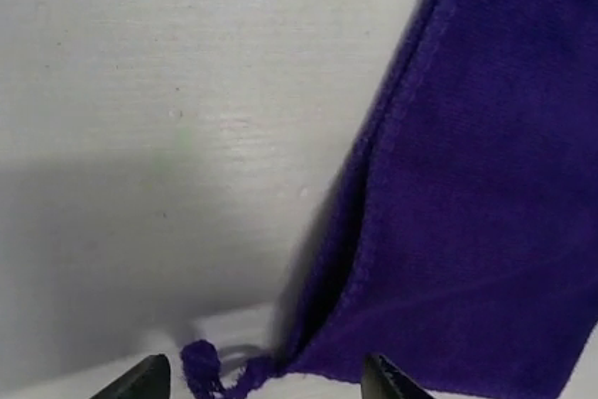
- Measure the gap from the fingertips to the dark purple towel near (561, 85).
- roughly 4.9in
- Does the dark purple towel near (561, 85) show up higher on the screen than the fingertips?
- yes
